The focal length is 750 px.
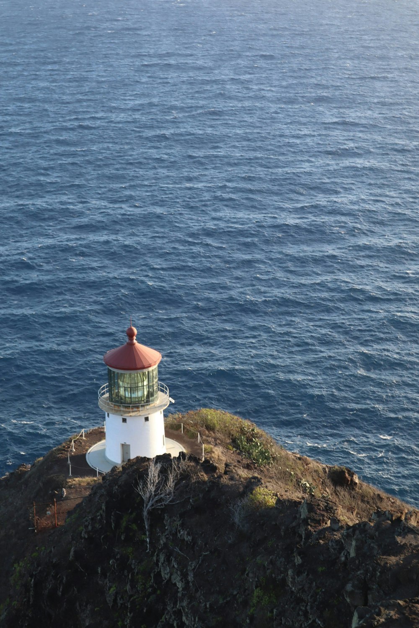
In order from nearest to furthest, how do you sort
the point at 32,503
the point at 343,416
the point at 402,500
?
the point at 32,503 < the point at 402,500 < the point at 343,416

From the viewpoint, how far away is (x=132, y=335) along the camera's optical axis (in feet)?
163

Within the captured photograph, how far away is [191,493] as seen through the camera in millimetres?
42344

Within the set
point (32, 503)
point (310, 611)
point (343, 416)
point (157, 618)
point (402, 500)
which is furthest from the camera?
point (343, 416)

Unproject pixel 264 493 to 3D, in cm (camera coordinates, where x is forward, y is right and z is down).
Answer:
(4106, 303, 990)

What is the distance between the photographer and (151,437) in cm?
5097

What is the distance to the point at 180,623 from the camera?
37.2 m

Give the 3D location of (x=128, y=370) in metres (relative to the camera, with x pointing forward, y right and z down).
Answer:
(49.47, -5.34, 3.76)

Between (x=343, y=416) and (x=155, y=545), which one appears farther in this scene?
(x=343, y=416)

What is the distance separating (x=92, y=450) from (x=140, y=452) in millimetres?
5091

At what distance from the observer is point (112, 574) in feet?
134

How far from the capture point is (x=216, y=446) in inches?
2154

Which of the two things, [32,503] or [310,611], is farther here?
[32,503]

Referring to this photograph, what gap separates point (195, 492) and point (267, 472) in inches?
386

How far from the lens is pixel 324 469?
2158 inches

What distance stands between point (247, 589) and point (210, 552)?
3641mm

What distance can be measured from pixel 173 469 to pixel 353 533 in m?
13.2

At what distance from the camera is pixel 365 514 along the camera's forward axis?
4666cm

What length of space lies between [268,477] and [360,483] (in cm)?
820

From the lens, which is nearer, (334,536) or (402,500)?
(334,536)

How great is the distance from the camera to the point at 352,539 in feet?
111

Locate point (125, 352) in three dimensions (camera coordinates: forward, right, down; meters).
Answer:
(49.94, -5.65, 2.56)

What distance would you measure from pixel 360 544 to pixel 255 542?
20.5 ft
